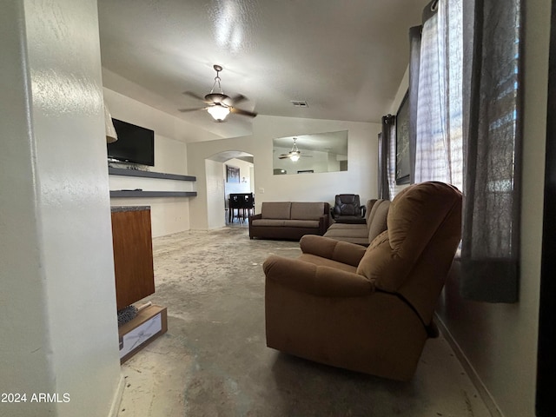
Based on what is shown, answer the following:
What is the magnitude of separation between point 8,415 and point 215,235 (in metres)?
5.18

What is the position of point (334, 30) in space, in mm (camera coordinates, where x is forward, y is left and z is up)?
(2168, -548, 1710)

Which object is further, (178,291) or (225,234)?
(225,234)

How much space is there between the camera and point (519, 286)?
826 mm

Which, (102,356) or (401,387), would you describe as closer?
(102,356)

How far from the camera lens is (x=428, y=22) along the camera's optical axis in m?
1.67

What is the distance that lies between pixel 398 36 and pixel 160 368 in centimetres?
332

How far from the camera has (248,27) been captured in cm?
235

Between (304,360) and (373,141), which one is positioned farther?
(373,141)

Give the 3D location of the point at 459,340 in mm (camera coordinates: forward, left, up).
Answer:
(1331, -1070, -778)

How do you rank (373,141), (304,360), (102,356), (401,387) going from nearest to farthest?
(102,356) → (401,387) → (304,360) → (373,141)

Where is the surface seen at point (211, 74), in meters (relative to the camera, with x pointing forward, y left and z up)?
(3.73, 1.10, 2.22)

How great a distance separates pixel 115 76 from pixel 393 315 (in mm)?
5522

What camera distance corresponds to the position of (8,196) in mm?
542

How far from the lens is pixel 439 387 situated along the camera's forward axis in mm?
1121

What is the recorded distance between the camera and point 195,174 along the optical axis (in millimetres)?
6559

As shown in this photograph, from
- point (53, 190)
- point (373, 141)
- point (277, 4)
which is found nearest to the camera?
point (53, 190)

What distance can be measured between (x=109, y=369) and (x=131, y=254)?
1.95ft

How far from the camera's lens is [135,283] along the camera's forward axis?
1.39 m

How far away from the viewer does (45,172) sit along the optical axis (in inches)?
23.9

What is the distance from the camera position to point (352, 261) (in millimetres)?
1783

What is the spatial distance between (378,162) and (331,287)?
15.4ft

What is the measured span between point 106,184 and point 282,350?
4.13 ft
